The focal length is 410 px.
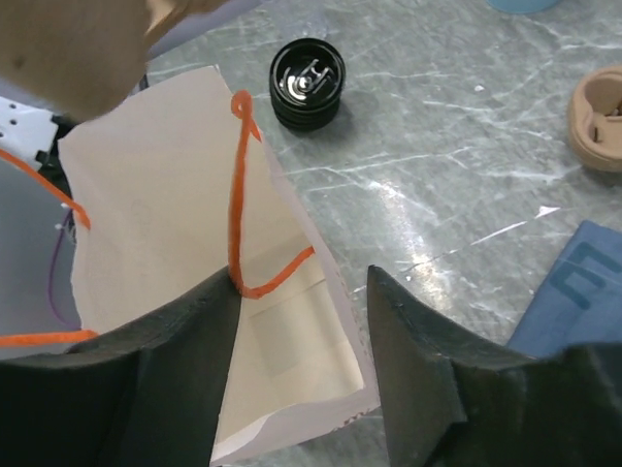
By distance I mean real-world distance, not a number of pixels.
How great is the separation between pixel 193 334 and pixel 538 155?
1.530 ft

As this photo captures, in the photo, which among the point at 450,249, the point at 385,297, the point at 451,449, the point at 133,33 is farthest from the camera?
the point at 450,249

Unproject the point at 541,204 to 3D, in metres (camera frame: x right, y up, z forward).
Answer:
(0.247, 0.032, 0.429)

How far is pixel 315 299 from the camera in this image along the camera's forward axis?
0.461 meters

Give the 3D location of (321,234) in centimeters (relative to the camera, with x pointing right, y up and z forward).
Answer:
(1.2, 0.0, 48.6)

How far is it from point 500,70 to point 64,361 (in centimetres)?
56.2

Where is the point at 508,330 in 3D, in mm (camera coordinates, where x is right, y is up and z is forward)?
(194, -95, 396)

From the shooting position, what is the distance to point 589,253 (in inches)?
15.32

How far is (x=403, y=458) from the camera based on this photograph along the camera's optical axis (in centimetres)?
8.6

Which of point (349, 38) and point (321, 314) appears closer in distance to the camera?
point (321, 314)

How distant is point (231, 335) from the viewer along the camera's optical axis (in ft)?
0.442

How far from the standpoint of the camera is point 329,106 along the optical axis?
1.564 ft

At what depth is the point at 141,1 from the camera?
0.083m

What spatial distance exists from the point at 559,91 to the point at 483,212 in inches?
7.07

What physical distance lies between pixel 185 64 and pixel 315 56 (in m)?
0.283

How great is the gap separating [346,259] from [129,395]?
1.338ft

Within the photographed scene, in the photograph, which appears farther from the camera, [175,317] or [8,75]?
[175,317]

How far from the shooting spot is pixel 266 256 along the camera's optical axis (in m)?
0.493

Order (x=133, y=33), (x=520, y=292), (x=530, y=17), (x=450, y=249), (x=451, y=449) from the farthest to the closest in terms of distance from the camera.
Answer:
(x=530, y=17), (x=450, y=249), (x=520, y=292), (x=133, y=33), (x=451, y=449)

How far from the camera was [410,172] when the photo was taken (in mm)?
484

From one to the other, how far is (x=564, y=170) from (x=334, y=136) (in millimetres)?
270

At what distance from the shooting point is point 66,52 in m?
0.076

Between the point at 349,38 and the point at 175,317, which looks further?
the point at 349,38
